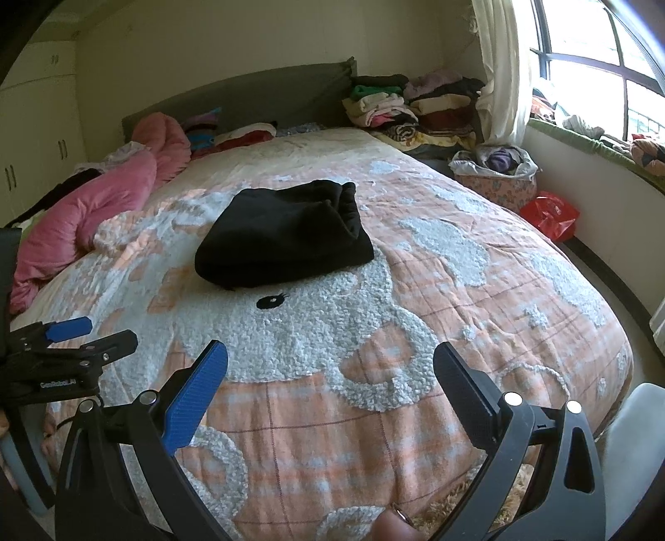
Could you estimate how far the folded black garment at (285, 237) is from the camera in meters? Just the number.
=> 0.262
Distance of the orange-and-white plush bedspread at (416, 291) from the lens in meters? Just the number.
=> 0.247
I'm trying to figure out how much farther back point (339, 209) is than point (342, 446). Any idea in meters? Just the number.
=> 0.178
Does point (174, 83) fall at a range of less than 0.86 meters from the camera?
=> no
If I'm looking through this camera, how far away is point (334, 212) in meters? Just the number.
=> 0.257
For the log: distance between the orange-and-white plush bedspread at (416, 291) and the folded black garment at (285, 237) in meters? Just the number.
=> 0.145
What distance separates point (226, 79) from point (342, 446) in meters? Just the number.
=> 2.455
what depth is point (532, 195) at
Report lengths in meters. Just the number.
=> 1.053
